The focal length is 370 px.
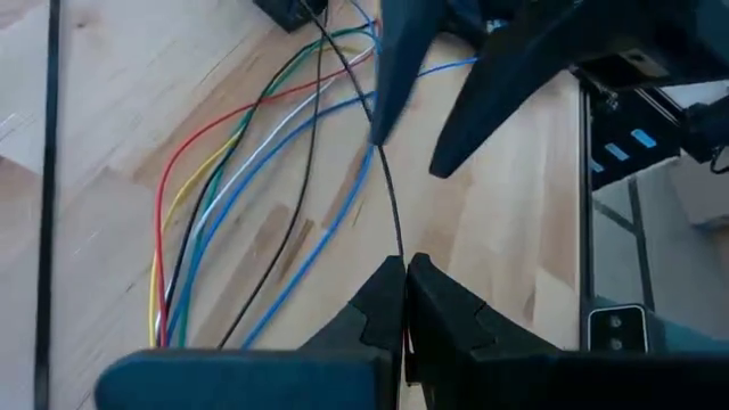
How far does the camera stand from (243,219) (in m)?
0.22

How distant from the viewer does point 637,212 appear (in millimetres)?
2047

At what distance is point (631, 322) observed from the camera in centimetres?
28.5

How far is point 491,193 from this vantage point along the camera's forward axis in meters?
0.34

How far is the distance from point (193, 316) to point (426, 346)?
0.15 m

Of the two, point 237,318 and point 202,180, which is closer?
point 237,318

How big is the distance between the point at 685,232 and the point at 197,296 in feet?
9.24

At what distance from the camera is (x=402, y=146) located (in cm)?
31.0

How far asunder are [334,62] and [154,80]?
0.14 meters

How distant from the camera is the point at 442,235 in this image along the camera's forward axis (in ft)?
0.96

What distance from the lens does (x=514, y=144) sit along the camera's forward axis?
0.39m

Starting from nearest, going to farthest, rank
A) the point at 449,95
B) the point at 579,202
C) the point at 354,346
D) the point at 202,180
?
1. the point at 354,346
2. the point at 202,180
3. the point at 449,95
4. the point at 579,202

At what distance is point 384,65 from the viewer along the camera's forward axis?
4.84 inches

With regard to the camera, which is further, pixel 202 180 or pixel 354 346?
pixel 202 180

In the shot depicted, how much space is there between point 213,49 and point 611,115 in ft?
1.97

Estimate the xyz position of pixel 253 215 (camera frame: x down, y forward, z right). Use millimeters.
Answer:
(5, 228, -70)

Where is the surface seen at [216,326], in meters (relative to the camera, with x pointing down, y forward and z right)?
(0.063, 0.195, -0.080)

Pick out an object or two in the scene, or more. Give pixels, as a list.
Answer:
- thin black zip tie (385, 171)
